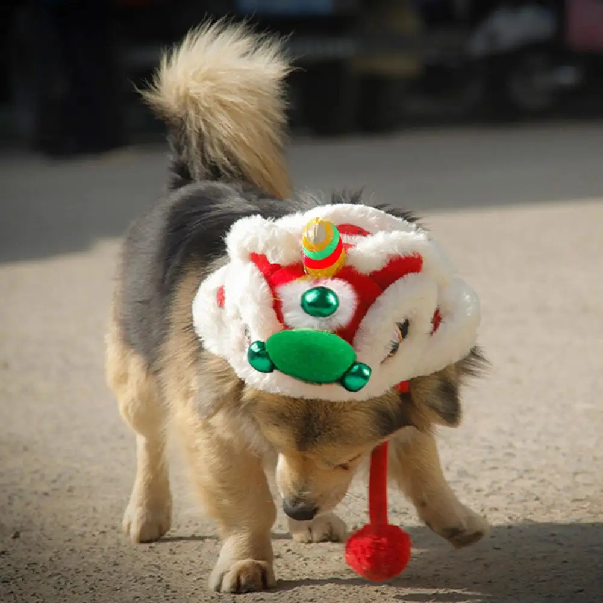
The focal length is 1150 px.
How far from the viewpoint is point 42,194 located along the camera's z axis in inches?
429

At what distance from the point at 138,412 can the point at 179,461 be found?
12.1 inches

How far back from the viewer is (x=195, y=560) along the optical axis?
145 inches

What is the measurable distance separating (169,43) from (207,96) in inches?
392

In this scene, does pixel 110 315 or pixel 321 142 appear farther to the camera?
pixel 321 142

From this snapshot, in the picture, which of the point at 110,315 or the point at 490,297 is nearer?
the point at 110,315

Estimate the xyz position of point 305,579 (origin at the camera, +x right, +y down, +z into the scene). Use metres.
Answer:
(0.01, 0.83, 3.45)

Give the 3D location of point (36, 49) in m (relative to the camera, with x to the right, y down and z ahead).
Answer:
(-2.89, -2.75, 12.57)

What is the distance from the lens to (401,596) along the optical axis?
3.26 metres

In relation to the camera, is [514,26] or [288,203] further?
[514,26]

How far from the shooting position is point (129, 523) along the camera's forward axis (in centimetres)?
394

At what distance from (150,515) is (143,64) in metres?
10.6

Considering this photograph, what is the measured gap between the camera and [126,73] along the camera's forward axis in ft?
45.0

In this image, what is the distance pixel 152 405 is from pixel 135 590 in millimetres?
695

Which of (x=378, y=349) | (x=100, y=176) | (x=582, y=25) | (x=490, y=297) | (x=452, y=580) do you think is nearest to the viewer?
(x=378, y=349)

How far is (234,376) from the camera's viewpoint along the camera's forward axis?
3102mm

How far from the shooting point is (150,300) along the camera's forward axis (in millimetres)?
3760

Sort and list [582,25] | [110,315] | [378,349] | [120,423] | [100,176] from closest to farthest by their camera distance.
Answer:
[378,349] < [110,315] < [120,423] < [100,176] < [582,25]

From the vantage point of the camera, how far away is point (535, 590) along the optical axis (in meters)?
3.23

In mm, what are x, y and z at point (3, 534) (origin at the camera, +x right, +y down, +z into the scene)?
(-1020, 798, 3943)

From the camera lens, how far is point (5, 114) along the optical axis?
15.9 meters

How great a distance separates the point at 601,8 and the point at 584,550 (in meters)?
12.4

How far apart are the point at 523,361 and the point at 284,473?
110 inches
